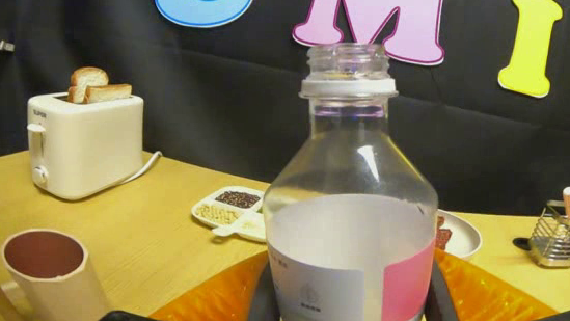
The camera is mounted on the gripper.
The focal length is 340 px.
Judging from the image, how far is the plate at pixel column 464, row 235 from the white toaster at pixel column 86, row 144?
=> Around 0.604 m
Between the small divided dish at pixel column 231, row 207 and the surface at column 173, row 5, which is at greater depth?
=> The surface at column 173, row 5
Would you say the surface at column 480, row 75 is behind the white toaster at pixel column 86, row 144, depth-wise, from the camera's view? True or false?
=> True
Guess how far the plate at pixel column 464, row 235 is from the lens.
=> Around 0.466 m
